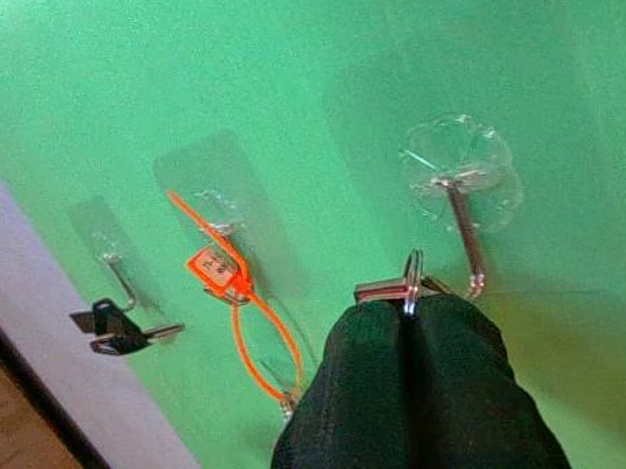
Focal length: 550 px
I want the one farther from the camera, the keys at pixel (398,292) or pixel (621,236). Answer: The keys at pixel (398,292) is the more distant one.
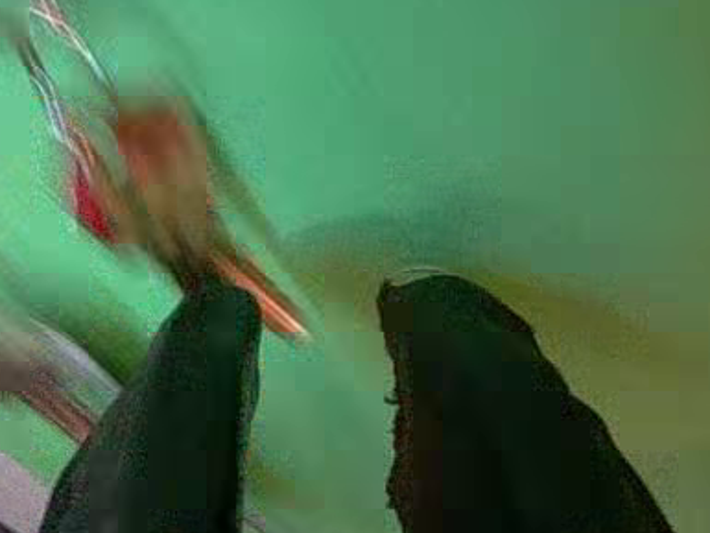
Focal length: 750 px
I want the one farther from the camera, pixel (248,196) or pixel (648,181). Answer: Pixel (248,196) is the more distant one.
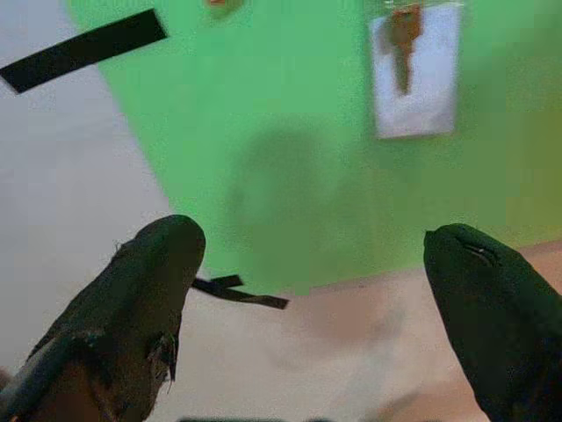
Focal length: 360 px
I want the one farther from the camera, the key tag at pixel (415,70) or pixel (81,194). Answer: Pixel (81,194) is the more distant one.
